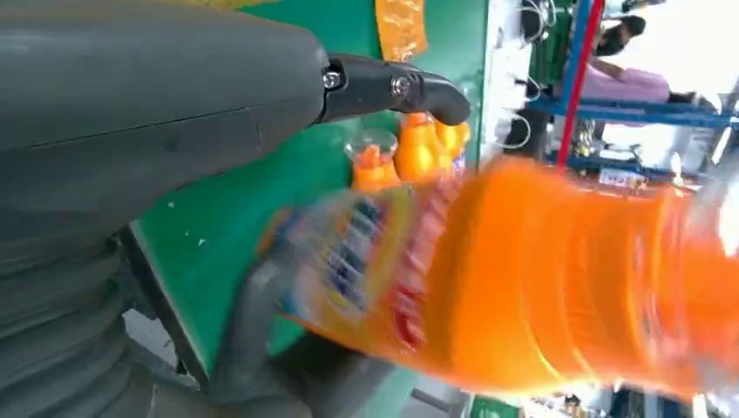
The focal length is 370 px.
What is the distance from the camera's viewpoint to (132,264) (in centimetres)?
26.8

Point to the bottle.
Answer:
(523, 279)

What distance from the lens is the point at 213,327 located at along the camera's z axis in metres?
0.326

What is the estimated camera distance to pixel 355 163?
1.398ft
